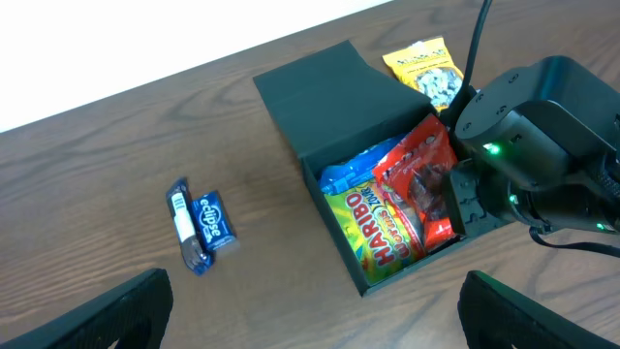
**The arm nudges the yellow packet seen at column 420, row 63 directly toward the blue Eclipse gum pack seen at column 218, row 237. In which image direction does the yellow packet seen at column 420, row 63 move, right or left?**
Left.

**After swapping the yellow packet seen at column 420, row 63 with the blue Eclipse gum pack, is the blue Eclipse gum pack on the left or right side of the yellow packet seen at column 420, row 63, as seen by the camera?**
Right.

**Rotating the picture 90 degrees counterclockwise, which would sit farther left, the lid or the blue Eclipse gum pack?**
The lid.

